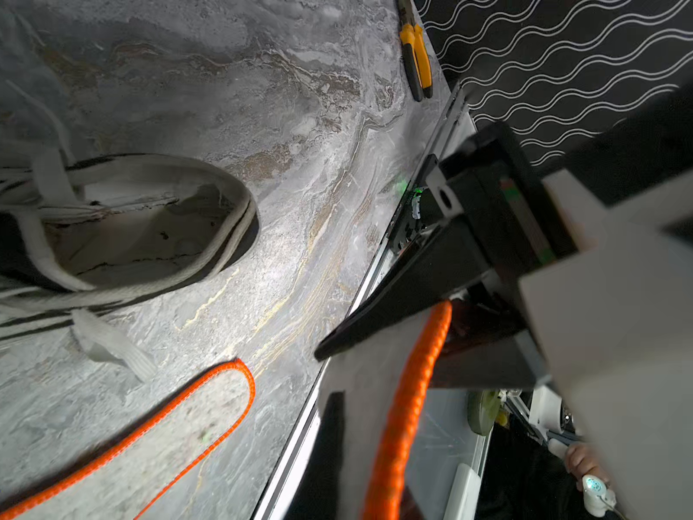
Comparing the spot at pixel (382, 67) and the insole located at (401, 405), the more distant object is the spot at pixel (382, 67).
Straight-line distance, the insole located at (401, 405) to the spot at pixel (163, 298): 230 millimetres.
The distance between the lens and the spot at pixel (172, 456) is 253 millimetres.
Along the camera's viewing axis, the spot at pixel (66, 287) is 138 millimetres out.
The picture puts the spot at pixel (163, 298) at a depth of 244 millimetres.
